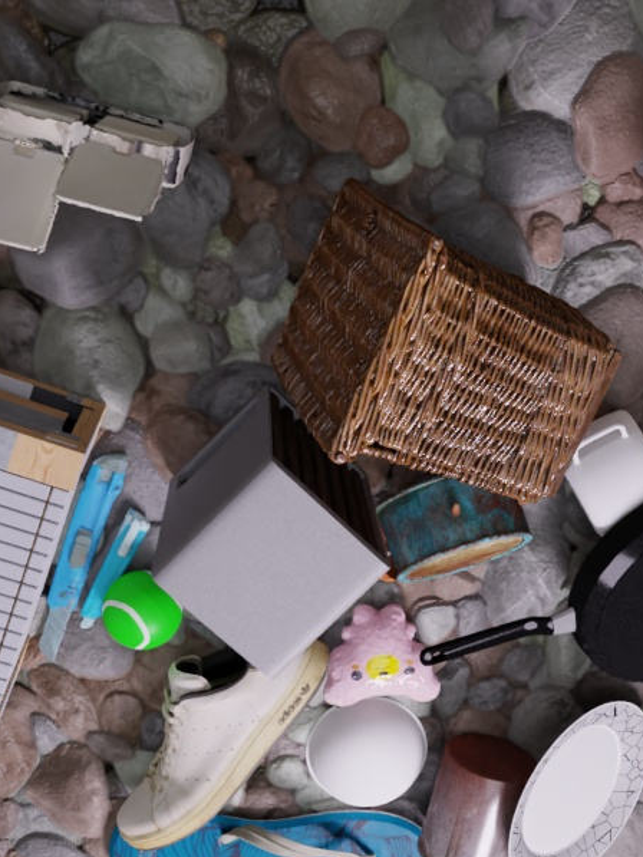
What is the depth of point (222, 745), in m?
1.071
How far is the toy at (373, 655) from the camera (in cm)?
114.1
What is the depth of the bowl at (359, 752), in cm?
117.8
